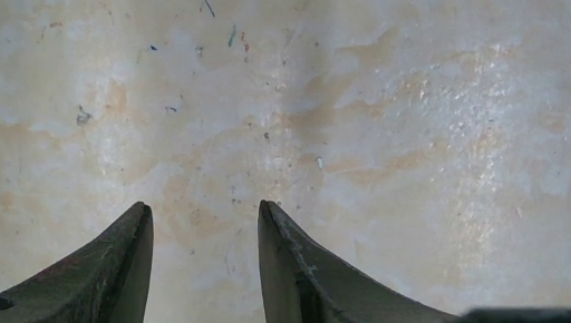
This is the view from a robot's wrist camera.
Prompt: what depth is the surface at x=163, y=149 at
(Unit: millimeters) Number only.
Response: 265

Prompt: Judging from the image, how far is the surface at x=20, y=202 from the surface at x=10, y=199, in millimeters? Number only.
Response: 8

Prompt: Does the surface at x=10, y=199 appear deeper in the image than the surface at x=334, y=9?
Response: Yes.

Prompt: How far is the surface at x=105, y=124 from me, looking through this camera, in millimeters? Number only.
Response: 267

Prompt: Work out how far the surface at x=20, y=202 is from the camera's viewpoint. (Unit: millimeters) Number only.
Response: 293

